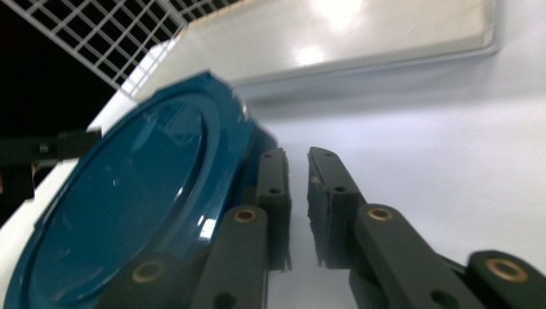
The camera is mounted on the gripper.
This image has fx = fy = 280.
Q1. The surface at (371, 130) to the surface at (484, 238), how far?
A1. 7.6 cm

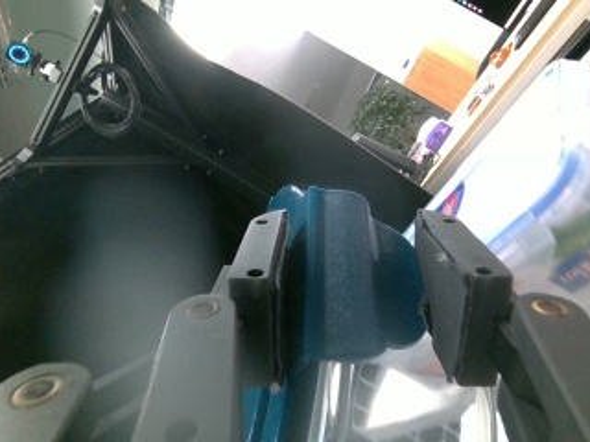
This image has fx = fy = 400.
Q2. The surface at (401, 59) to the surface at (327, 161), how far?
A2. 259.9 cm

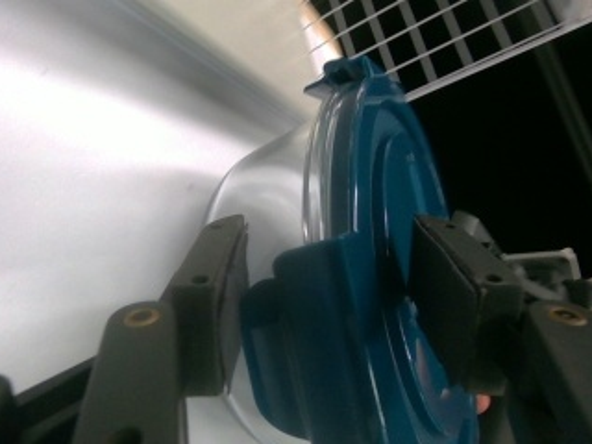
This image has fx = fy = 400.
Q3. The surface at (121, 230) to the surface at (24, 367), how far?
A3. 5.0 cm

